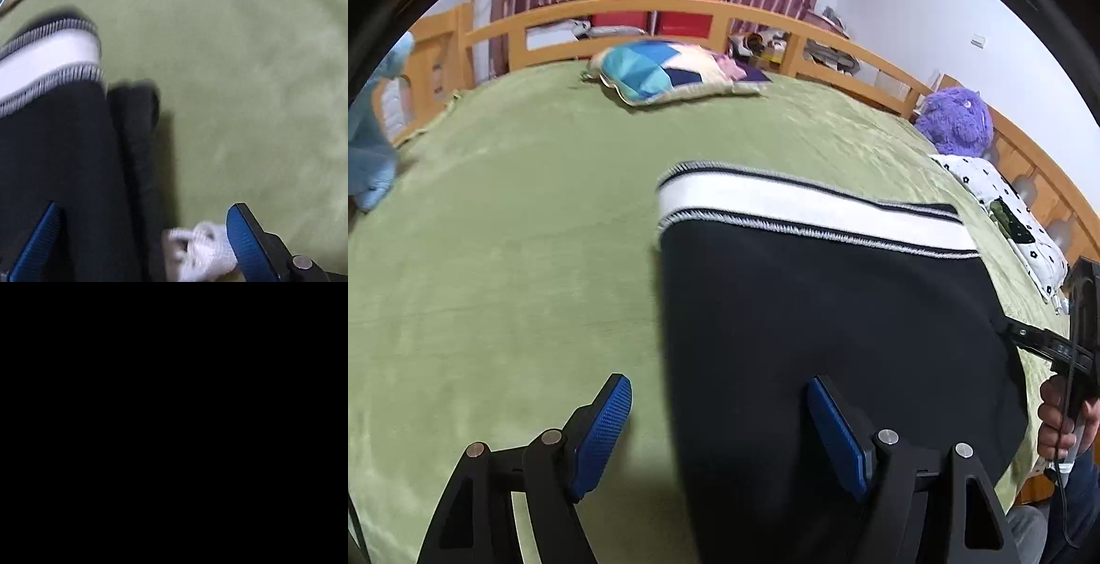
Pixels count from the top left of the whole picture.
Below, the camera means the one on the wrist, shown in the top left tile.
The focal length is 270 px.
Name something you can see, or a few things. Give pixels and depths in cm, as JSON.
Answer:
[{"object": "white drawstring", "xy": [201, 255], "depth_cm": 11.7}]

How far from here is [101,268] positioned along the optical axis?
0.316 feet

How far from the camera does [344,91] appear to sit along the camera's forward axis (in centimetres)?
16.3

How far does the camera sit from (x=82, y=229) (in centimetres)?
10.4

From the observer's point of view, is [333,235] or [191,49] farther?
[191,49]

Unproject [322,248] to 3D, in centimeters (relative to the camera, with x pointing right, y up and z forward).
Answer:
(7.8, -5.5, 12.0)

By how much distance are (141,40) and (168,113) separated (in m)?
0.101

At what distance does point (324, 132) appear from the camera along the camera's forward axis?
15.3 centimetres

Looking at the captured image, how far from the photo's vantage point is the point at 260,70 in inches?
7.60

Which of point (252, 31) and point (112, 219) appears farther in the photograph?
point (252, 31)

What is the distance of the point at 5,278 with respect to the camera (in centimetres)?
6.0

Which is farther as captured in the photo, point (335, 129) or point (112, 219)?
point (335, 129)

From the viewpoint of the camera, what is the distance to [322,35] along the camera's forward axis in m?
0.194

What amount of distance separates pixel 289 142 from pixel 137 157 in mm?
92

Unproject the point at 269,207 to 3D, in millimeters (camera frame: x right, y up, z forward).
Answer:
(52, -36, 141)

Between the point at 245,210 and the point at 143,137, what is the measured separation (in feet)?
0.209

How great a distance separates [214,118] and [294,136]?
5.5 centimetres

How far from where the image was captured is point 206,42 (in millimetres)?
226
